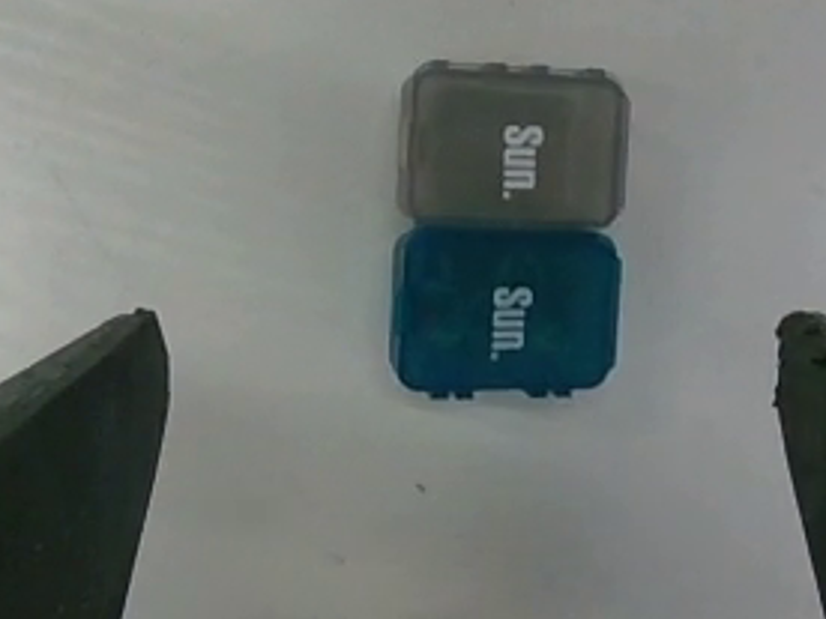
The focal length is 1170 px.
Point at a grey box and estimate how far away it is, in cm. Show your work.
Pixel: (501, 142)
Endpoints: (401, 141), (625, 150)
Apparent size = √((625 − 401)² + (150 − 141)²) = 224 px
Actual size ≈ 4.0 cm
Depth = focal length × actual size / apparent size = 1170 × 4.0 / 224 = 20.9 cm
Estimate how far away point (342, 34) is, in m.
0.214
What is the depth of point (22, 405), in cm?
11.0
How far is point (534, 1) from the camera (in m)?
0.223
